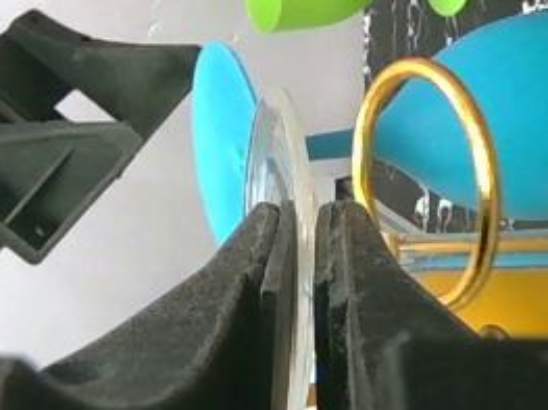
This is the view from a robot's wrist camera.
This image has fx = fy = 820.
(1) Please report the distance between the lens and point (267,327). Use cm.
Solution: 10.8 centimetres
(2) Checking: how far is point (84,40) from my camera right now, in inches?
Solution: 18.3 inches
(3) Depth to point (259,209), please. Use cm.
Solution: 13.6 centimetres
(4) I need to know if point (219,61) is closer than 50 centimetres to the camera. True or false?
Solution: True
